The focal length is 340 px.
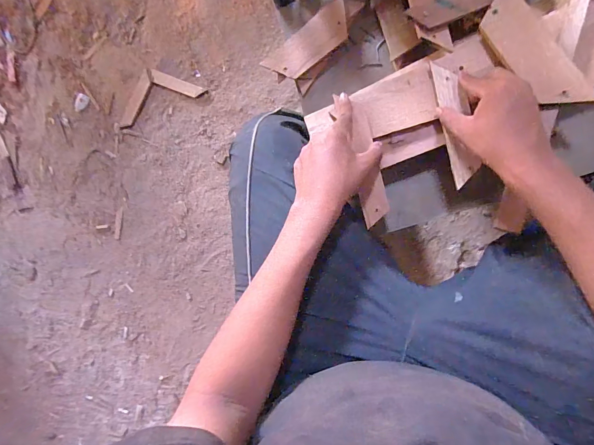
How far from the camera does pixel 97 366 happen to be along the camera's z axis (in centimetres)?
110.3

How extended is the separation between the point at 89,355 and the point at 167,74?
91.5cm

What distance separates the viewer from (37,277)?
3.576 feet

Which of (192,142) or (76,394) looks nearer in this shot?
(192,142)

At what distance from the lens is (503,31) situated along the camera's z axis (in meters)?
0.434

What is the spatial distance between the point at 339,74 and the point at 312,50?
55mm

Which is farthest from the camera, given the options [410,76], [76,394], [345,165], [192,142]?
[76,394]

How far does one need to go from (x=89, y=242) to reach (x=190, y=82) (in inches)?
22.95

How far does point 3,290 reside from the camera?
3.569ft

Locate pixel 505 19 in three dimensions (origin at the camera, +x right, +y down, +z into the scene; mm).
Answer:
(263, -257, 432)

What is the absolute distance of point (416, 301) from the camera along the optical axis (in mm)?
403

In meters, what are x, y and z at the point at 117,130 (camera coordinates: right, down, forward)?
(-0.552, -0.284, 1.049)

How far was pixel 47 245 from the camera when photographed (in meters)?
1.061

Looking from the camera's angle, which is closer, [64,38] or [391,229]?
[391,229]

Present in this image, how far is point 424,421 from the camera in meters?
0.271

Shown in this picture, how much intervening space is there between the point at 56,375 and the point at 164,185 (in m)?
0.739

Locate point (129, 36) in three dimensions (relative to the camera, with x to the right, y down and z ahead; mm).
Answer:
(-505, -563, 1034)

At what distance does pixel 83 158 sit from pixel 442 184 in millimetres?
1041

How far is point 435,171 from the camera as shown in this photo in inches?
19.42

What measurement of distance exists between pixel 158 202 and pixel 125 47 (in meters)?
0.480

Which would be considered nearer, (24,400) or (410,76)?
(410,76)

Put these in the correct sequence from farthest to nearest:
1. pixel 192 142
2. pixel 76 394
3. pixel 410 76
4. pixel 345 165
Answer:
pixel 76 394 > pixel 192 142 > pixel 410 76 > pixel 345 165

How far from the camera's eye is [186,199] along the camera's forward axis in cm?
101.7
